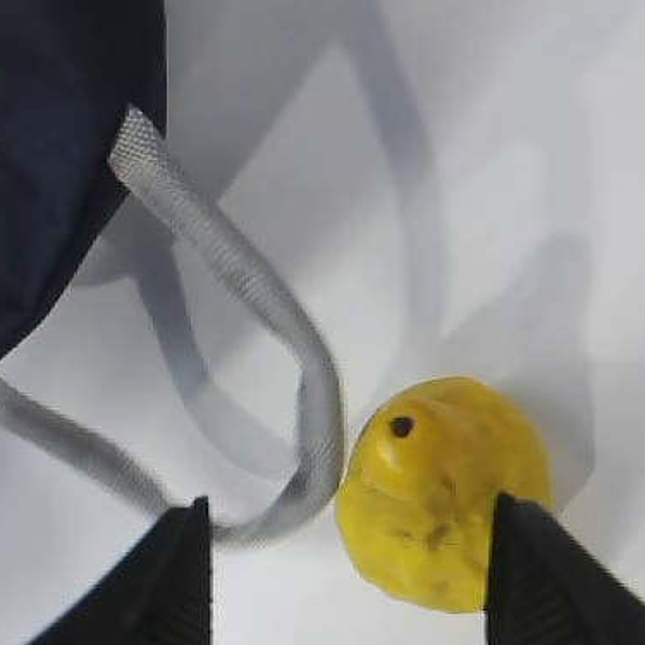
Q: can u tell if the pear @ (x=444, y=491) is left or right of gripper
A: right
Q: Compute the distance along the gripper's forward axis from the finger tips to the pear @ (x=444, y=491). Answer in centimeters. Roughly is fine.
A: 11
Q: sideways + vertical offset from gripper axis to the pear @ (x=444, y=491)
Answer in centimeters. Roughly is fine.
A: right: 3, down: 6
